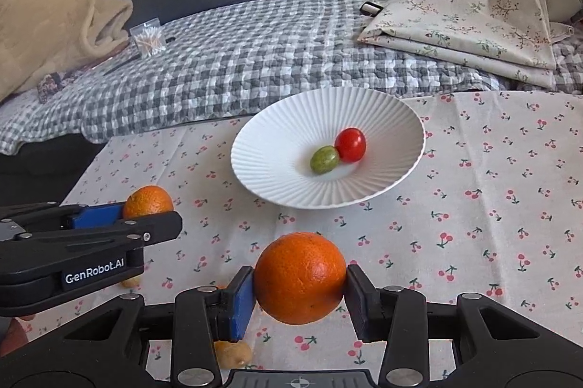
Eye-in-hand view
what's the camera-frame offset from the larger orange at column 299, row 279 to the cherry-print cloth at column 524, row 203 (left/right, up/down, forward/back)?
right: 22.5 cm, up: 1.6 cm and forward: 18.9 cm
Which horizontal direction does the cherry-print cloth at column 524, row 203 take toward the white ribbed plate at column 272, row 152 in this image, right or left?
left
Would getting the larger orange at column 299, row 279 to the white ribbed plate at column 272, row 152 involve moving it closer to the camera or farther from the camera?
farther
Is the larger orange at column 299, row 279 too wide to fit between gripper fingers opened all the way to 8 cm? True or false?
false
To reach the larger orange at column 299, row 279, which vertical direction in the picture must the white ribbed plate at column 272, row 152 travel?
down
